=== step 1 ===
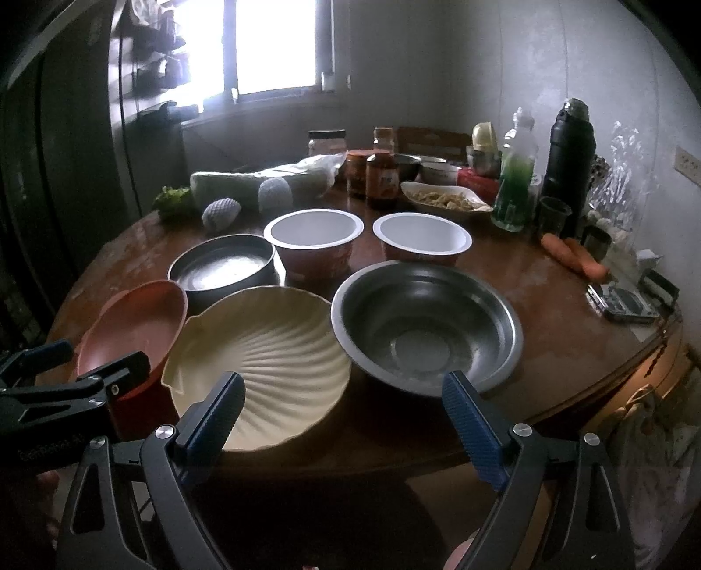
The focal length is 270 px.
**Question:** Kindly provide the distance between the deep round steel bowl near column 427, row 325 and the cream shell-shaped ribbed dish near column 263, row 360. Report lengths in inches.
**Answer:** 5.7 in

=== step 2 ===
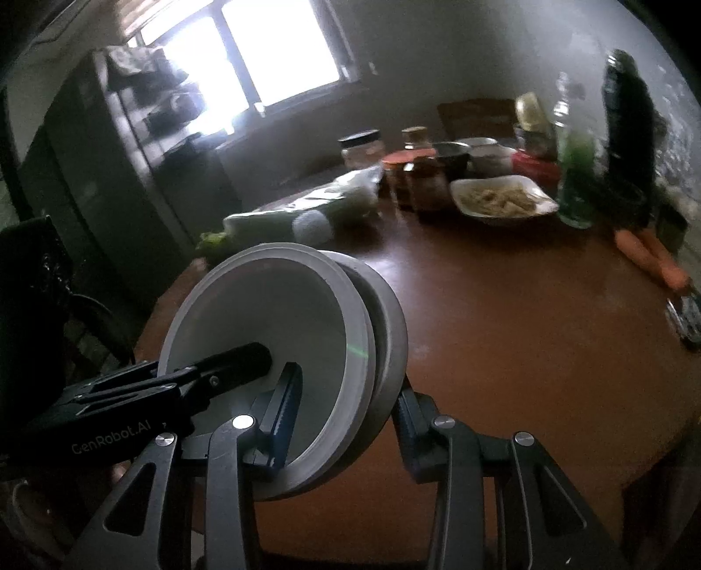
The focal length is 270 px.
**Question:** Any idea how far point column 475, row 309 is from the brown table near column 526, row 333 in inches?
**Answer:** 2.4 in

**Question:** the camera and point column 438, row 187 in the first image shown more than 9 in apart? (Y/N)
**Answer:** Y

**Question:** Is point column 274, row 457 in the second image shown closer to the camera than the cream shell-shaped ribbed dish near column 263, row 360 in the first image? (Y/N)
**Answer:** Y

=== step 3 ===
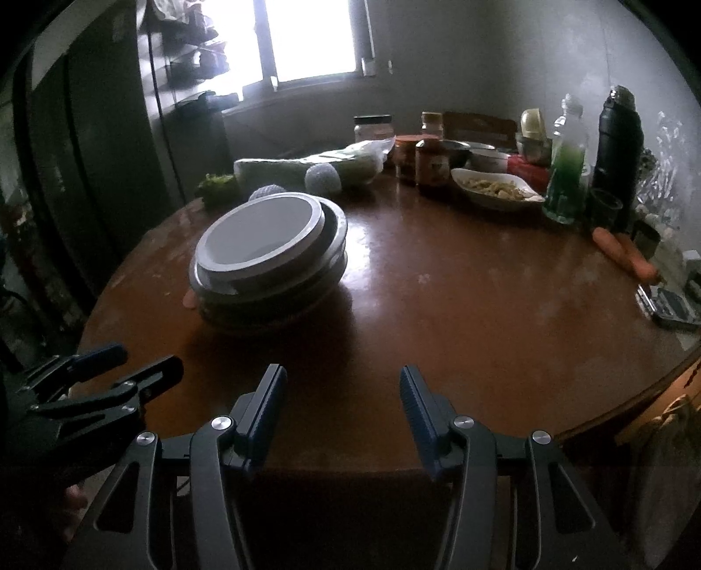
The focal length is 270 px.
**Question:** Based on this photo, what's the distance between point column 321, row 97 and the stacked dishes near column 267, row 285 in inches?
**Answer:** 56.0 in

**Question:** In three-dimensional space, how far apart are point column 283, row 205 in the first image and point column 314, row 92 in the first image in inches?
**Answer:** 47.2 in

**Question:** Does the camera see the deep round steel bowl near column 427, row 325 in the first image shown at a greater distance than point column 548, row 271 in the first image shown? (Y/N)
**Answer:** N

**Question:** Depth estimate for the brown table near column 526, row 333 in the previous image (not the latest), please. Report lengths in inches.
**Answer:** 8.4 in

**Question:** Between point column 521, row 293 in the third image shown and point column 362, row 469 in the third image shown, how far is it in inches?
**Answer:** 8.8 in

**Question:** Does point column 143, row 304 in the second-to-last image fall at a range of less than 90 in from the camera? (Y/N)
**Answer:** Y

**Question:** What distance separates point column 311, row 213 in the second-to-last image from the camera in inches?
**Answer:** 16.0 in

